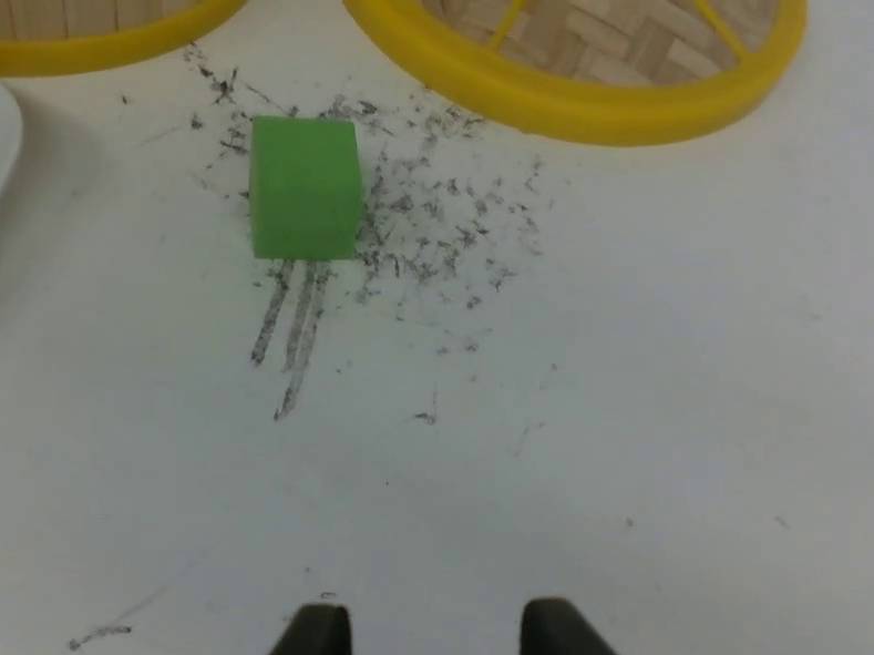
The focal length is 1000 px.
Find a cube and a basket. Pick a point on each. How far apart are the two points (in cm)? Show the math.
Cube: at (305, 173), depth ≈ 32.8 cm
Basket: at (589, 70), depth ≈ 40.2 cm
Offset across the image ≈ 12.2 cm
Depth offset = 40.2 - 32.8 = 7.4 cm
Total distance = √(offset across the image² + depth offset²) = √(12.2² + 7.4²) = 14.3 cm
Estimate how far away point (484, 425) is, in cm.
33.0
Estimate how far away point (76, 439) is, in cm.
30.2
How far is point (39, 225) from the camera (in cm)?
34.1
